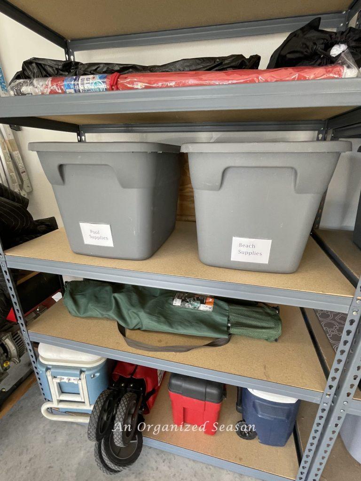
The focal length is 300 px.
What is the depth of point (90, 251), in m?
1.168
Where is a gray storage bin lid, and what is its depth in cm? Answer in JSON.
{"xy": [267, 146], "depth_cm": 82.8}
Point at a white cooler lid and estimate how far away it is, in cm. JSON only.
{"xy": [66, 356], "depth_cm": 142.5}
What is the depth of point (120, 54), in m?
1.504
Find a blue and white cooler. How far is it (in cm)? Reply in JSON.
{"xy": [71, 382], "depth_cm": 141.8}
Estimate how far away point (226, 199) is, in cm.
94.2
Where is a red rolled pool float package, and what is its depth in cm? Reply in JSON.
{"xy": [173, 79], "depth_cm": 90.7}
